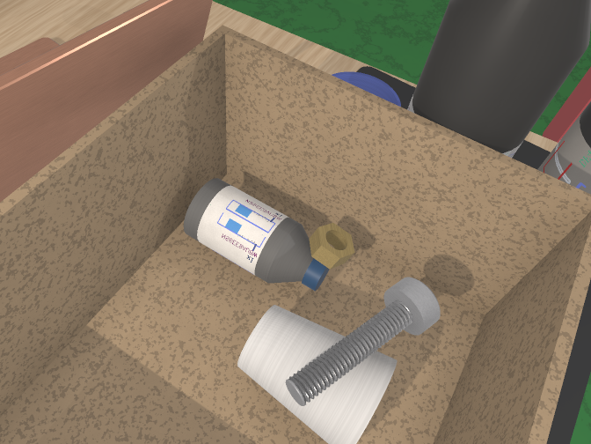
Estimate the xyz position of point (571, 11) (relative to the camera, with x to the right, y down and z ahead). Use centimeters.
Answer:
(15.3, -11.6, 27.8)

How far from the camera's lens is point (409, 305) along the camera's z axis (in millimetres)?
342

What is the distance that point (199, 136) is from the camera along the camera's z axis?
41.9 cm

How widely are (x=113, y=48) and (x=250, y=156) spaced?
0.177m

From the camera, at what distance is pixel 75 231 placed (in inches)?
12.97

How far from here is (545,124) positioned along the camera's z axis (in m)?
2.028

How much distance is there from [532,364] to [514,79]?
165mm

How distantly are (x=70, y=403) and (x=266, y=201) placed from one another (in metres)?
0.248

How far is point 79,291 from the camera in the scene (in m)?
0.371

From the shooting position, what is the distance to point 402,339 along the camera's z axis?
429 mm

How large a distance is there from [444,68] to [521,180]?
0.294 ft

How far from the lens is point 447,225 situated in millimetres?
395

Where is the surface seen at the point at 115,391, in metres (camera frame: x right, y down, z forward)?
(-0.140, 0.131, 0.378)

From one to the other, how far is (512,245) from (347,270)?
14.7 cm

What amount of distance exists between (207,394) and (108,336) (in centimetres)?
9.6

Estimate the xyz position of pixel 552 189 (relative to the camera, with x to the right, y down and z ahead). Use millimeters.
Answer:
(166, -21, 323)

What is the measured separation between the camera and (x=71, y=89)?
31.6cm

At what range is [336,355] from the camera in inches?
12.61
